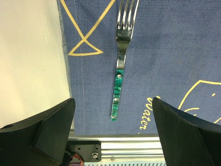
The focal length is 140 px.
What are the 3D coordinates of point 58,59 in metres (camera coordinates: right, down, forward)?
(-0.081, -0.036, 0.203)

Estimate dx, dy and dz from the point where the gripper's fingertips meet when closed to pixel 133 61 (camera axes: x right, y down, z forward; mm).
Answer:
(32, -53, 60)

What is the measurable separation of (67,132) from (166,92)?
0.601 feet

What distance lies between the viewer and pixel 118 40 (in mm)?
191

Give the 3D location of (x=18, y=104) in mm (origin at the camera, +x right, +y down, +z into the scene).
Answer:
(-172, 40, 245)

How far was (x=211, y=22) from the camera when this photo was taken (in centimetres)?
18.4

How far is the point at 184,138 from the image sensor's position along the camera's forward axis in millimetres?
80

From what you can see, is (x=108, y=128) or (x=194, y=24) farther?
(x=108, y=128)

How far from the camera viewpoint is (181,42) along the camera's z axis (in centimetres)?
19.6

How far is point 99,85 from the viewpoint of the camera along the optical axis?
228mm

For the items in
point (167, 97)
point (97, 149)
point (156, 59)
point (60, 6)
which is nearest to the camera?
point (60, 6)

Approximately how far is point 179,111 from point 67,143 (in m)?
0.27

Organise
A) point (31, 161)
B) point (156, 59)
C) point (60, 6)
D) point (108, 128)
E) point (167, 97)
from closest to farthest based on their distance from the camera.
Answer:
1. point (31, 161)
2. point (60, 6)
3. point (156, 59)
4. point (167, 97)
5. point (108, 128)

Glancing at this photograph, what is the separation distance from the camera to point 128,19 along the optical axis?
17.8 centimetres

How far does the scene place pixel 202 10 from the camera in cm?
17.7

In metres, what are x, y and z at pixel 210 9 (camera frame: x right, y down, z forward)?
(0.130, -0.097, 0.176)

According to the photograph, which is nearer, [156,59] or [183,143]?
[183,143]

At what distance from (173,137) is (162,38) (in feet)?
0.47

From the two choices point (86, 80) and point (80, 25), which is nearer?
point (80, 25)

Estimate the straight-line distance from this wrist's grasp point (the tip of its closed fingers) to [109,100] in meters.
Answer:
0.10

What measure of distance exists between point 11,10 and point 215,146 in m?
0.24

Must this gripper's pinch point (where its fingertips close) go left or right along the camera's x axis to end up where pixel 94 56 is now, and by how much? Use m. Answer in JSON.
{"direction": "left", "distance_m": 0.027}

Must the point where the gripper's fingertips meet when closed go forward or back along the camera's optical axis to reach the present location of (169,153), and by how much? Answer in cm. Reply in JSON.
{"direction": "back", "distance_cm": 4.6}

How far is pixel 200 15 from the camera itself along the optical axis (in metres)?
0.18

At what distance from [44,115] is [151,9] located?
0.17m

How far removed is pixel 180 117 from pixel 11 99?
10.63 inches

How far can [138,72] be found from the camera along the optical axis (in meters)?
0.22
